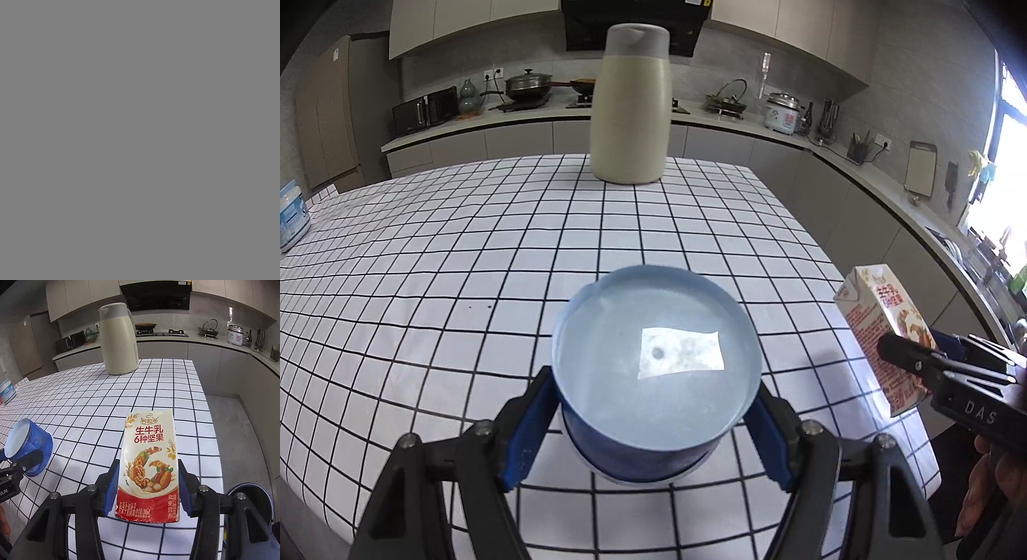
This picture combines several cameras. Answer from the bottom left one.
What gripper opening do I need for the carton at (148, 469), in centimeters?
Looks like 4.7cm.
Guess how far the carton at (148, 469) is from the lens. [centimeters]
Approximately 10.2cm.
